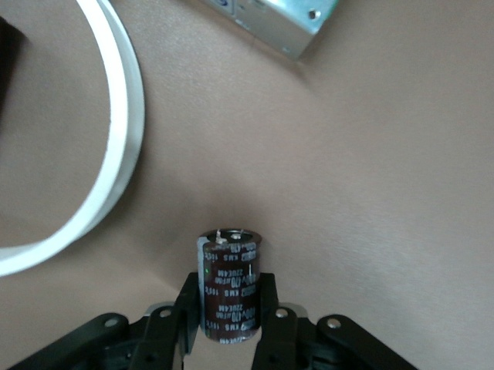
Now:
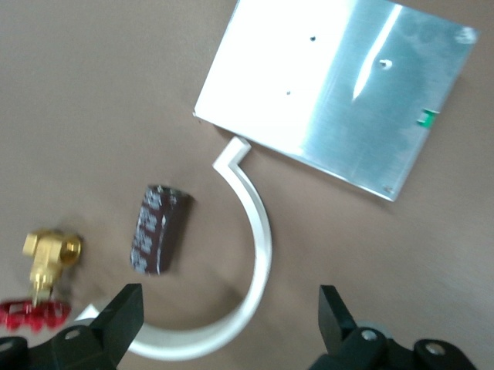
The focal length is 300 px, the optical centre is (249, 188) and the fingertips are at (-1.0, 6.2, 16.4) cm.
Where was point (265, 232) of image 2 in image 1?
[133, 103]
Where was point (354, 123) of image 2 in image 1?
out of view
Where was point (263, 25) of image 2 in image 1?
out of view
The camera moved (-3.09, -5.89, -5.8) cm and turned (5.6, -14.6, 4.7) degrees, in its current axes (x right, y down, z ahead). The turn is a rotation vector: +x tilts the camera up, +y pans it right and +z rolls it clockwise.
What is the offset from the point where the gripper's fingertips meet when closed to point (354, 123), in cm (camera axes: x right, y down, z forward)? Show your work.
Same point in image 1: out of view, so can't triangulate
Estimated depth ≈ 17.0 cm
Right of the camera = (x − centre x) × depth / focal length = (354 − 249) × 17.0 / 300 = 6.0 cm
Down from the camera = (y − centre y) × depth / focal length = (123 − 188) × 17.0 / 300 = -3.7 cm
From the fingertips = (right, down, depth) − fingertips = (6.0, -3.7, 17.0) − (-1.0, 6.2, 16.4) = (7.0, -9.9, 0.6) cm
Would closing now pinch that exact spot? no
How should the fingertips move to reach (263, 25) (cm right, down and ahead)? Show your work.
Same point in image 1: out of view, so can't triangulate
Estimated depth ≈ 17.4 cm
Right of the camera = (x − centre x) × depth / focal length = (263 − 249) × 17.4 / 300 = 0.8 cm
Down from the camera = (y − centre y) × depth / focal length = (25 − 188) × 17.4 / 300 = -9.5 cm
From the fingertips = (right, down, depth) − fingertips = (0.8, -9.5, 17.4) − (-1.0, 6.2, 16.4) = (1.8, -15.7, 1.0) cm
Would closing now pinch that exact spot? no
